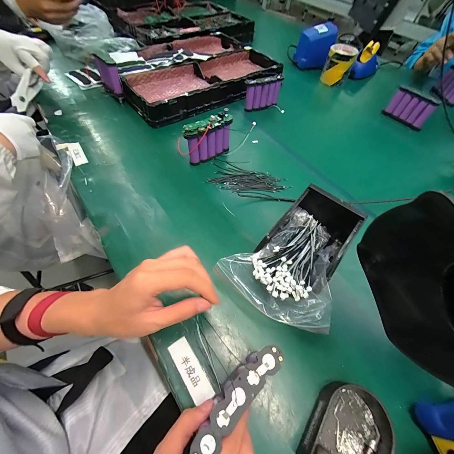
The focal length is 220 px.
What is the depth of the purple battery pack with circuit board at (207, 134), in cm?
47.4
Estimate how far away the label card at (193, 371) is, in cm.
28.0
